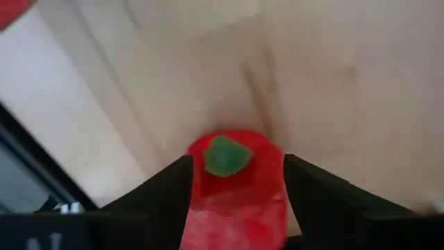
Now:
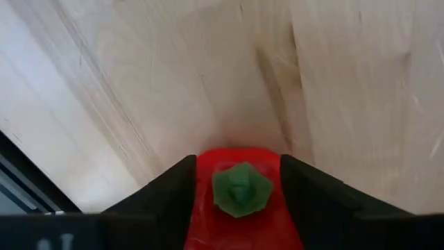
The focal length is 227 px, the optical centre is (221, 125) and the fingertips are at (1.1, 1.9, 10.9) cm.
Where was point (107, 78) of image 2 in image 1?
[122, 83]
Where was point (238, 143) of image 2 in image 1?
[227, 128]
